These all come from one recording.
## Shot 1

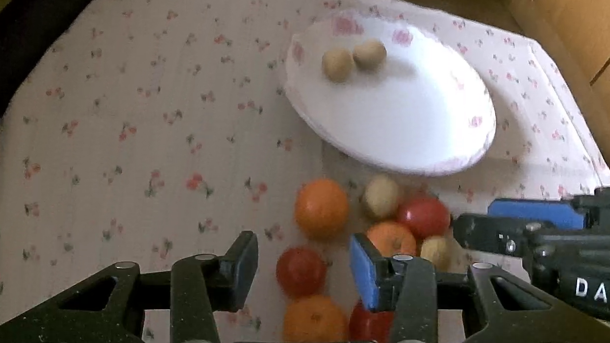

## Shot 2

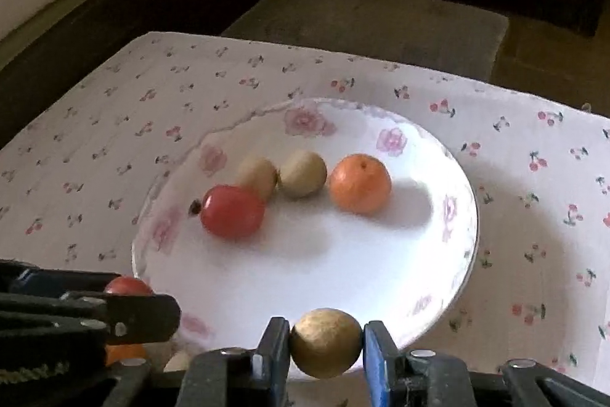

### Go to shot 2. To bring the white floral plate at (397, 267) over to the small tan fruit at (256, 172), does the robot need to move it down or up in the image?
up

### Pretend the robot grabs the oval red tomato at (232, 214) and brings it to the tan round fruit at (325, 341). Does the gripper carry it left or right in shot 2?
right

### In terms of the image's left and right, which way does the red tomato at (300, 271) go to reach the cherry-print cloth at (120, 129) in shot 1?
left

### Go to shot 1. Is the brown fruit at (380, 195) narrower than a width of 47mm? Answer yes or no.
yes

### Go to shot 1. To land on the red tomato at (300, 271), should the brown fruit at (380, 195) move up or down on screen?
down

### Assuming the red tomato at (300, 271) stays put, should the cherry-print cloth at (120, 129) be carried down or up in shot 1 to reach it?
down

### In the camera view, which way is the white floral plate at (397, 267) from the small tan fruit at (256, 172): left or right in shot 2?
right

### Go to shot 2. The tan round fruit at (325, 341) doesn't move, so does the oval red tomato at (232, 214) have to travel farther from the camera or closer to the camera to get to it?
closer

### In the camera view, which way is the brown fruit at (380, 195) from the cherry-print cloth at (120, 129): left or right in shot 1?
right

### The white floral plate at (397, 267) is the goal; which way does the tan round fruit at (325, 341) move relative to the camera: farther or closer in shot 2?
farther

